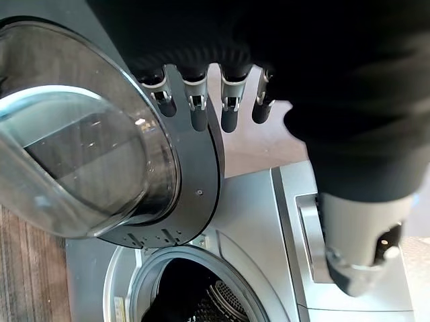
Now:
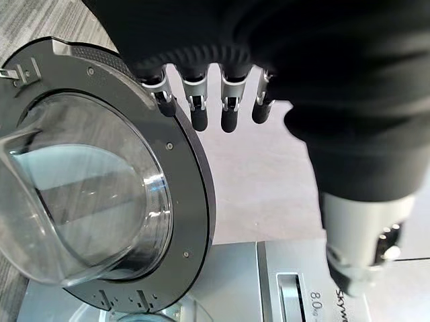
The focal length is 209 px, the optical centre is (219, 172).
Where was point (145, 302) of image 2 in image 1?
[171, 238]
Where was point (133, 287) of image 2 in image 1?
[157, 227]
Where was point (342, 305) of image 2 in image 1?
hidden
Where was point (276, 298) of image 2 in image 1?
[295, 218]
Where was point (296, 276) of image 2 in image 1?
[315, 195]
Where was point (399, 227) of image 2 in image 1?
on the gripper
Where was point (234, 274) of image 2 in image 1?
[251, 202]
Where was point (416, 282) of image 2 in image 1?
out of view
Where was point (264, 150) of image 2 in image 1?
hidden
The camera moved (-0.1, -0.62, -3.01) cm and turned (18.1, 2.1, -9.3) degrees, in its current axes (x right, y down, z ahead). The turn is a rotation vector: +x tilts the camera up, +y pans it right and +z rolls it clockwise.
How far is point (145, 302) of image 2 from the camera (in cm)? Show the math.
In image 1: (171, 238)
Lens distortion: small
With the camera's turn undone = (171, 238) rotated by (-18.1, -2.1, 9.3) degrees = (136, 311)
Parallax in x = 136 − 145 = -9 px, too small to triangulate
Estimated depth ≈ 34.3 cm
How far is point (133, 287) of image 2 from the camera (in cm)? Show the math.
In image 1: (157, 227)
Lens distortion: small
With the camera's turn undone = (157, 227) rotated by (-18.1, -2.1, 9.3) degrees = (124, 294)
Parallax in x = 124 − 133 = -9 px, too small to triangulate
Estimated depth ≈ 34.0 cm
